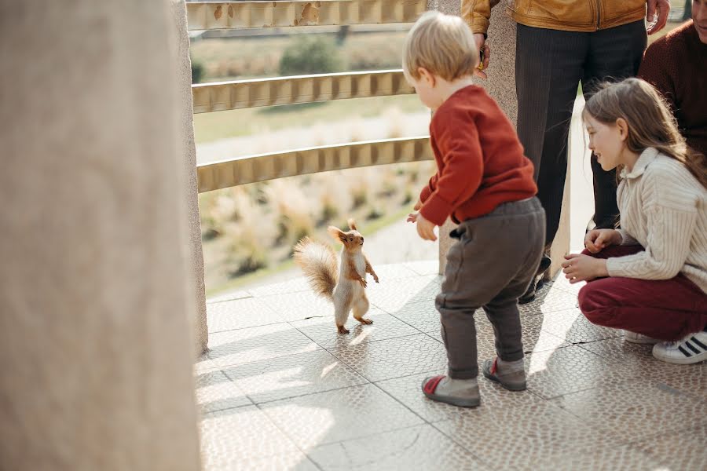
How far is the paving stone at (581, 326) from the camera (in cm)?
332.0
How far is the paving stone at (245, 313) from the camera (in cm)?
372.1
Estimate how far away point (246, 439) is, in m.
2.459
